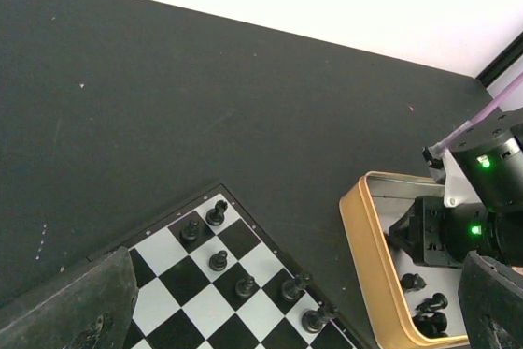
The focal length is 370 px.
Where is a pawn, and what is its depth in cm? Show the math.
Position in the image: (215, 216)
Opposite edges: (208, 223), (227, 204)
Size in the image = sqrt((227 - 208)**2 + (223 - 204)**2) = 27 px
Real size ~ 2.6 cm
Distance from the camera = focal length * real size / size in the image = 370 * 2.6 / 27 = 35.6 cm
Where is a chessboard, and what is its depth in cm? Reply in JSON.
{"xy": [192, 323], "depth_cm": 28.5}
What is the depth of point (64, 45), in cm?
42.0
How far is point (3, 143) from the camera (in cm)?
32.3
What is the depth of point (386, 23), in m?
0.718
